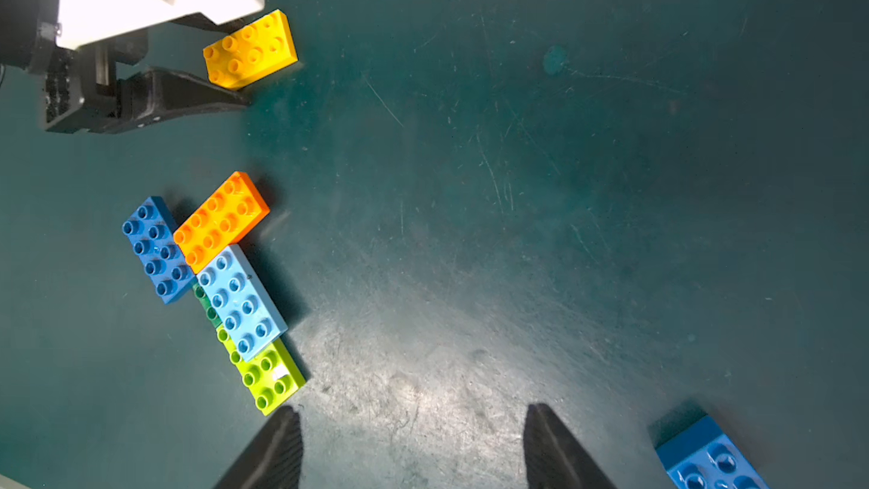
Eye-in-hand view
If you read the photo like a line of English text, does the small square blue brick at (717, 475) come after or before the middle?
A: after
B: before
A
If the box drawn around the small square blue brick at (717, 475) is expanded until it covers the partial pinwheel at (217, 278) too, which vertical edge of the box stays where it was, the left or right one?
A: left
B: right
B
